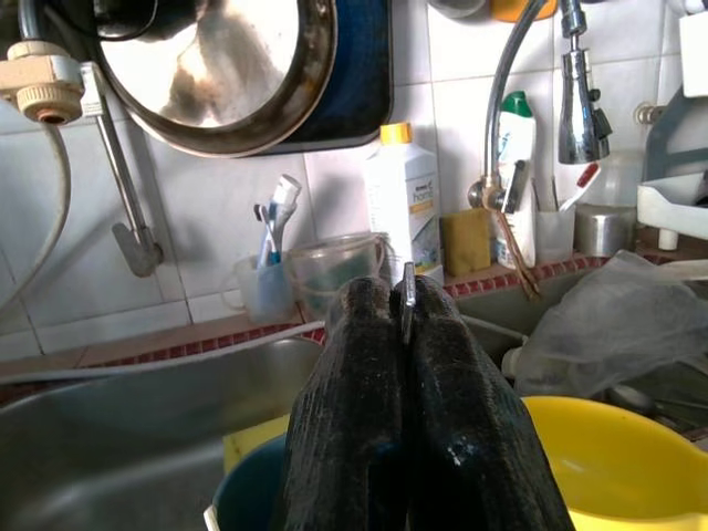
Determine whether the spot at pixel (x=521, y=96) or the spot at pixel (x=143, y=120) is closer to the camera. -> The spot at pixel (x=143, y=120)
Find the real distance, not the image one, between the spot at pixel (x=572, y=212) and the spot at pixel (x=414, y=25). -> 14.1 inches
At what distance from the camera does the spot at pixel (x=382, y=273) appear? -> 23.6 inches
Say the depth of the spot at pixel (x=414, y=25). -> 23.7 inches
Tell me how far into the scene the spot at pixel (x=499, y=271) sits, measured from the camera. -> 26.3 inches
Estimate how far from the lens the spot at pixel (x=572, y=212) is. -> 26.4 inches
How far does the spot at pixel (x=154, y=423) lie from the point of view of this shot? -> 21.7 inches
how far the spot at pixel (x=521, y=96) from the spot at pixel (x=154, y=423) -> 25.5 inches
